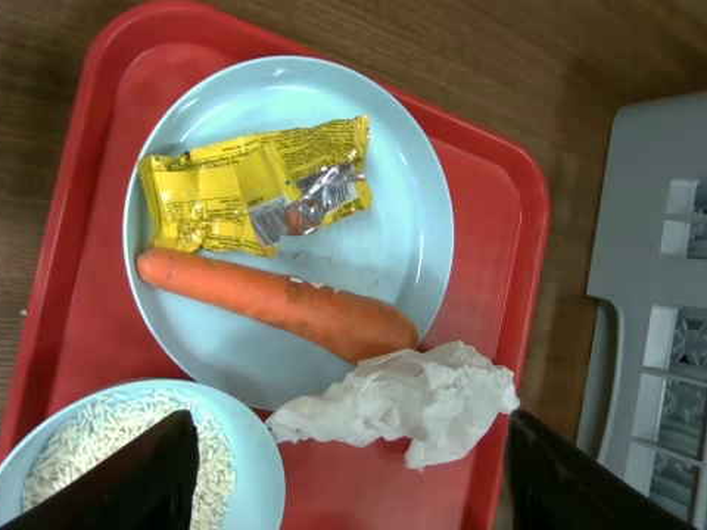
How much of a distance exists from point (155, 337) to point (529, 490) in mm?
183

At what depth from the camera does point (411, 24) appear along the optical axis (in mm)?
305

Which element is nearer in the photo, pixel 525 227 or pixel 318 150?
pixel 318 150

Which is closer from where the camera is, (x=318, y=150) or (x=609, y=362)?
(x=318, y=150)

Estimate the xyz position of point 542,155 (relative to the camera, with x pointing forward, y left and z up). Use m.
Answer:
(0.366, -0.146, 0.085)

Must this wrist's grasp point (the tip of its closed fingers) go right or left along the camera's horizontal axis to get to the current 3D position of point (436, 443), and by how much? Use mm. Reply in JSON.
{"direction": "right", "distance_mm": 52}

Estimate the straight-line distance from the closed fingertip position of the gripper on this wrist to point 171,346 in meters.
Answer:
0.159

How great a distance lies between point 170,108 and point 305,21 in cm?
9.4

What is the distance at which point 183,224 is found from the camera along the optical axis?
0.749ft

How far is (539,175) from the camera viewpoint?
0.340 m

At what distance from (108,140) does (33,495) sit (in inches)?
6.46

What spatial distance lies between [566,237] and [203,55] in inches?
11.72

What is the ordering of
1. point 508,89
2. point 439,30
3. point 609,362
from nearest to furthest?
point 439,30 → point 508,89 → point 609,362

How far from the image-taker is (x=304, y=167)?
0.229 m

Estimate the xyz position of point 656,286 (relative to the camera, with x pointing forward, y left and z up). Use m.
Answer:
(0.353, -0.226, -0.016)

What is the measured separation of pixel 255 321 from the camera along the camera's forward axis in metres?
0.260

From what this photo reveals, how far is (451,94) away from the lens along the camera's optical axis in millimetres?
323

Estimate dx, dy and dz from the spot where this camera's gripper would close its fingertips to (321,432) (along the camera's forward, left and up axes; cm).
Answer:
(14.2, 1.5, -4.9)

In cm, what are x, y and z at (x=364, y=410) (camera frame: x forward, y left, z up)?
(23.4, -0.5, -7.1)

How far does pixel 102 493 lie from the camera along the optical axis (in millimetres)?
63

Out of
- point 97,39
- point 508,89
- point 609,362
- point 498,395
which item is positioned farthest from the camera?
point 609,362

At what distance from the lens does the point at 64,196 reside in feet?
0.677

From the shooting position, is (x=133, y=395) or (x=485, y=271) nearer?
(x=133, y=395)

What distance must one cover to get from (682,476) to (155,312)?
360mm

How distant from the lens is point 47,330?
0.211 m

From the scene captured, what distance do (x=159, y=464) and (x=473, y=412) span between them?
0.771 ft

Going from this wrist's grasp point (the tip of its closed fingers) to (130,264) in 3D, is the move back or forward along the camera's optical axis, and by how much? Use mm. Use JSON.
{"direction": "forward", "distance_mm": 118}
